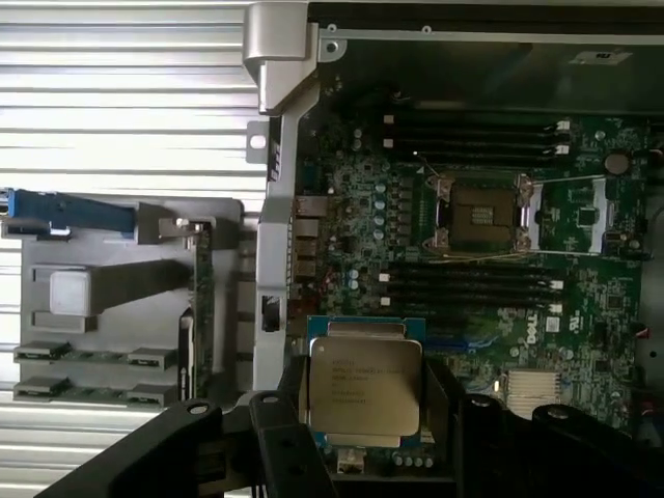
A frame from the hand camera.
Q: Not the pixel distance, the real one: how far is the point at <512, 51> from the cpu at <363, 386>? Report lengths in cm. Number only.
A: 20.5
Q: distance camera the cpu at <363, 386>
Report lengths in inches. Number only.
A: 5.4
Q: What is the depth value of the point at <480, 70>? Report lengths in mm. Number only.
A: 266
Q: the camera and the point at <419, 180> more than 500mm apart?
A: No.
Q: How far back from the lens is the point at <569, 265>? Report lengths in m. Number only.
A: 0.364
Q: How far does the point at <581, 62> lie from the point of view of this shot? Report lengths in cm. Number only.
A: 24.9
